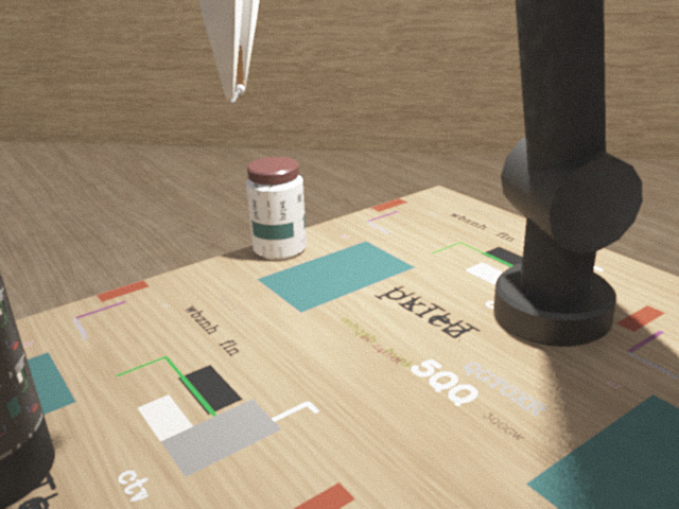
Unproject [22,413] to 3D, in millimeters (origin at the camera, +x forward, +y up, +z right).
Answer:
(441, -108, -215)

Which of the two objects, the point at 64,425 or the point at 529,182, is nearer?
the point at 64,425

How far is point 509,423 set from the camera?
503 millimetres

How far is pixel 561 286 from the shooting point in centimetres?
58.7

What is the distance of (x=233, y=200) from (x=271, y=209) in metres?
1.904

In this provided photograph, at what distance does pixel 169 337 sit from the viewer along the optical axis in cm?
62.8

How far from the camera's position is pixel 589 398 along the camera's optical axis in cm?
52.7

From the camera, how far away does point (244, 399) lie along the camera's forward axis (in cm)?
54.1

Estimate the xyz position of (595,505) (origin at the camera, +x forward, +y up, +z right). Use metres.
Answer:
(0.430, -0.166, 0.170)

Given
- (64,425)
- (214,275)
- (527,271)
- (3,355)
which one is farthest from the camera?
(214,275)

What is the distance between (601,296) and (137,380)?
1.400ft

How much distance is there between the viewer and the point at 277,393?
0.546 metres

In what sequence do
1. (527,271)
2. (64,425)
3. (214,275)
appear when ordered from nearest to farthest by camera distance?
(64,425) → (527,271) → (214,275)

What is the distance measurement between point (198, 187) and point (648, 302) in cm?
231.4

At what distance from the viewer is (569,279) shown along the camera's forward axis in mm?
582

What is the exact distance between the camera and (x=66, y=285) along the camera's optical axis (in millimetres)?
2011

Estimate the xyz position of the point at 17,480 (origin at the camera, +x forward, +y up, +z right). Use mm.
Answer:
(446, -156, -221)

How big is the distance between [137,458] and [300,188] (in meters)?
0.364

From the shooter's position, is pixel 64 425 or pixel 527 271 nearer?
pixel 64 425

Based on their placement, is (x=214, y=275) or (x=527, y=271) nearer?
(x=527, y=271)

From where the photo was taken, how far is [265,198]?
0.729 metres

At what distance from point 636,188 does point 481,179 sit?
7.276ft

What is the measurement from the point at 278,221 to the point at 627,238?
176.2cm
